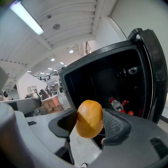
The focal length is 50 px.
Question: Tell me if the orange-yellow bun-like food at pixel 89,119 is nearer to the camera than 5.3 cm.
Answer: no

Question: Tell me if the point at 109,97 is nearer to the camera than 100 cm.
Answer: yes

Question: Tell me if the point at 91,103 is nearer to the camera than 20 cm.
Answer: yes

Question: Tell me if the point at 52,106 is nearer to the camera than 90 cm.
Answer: no

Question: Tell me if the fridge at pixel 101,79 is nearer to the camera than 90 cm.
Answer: yes

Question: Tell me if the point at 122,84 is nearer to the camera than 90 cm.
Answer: yes

